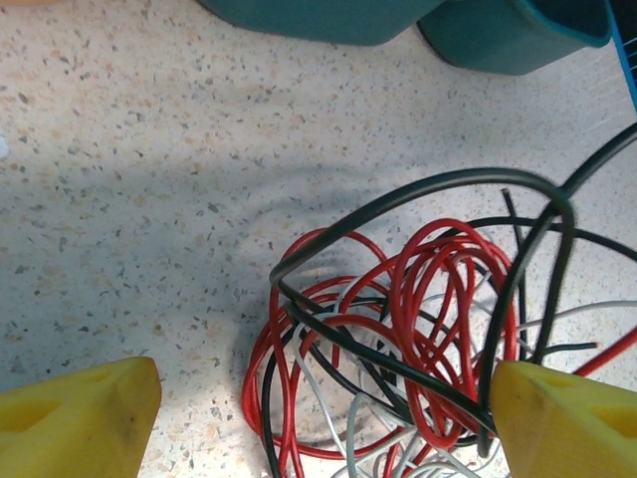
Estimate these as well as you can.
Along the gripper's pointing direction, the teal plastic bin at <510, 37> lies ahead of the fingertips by 20.2 cm.
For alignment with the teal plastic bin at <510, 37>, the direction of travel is right.
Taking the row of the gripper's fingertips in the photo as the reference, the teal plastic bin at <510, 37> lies above it.
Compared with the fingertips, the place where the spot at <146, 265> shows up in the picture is higher.
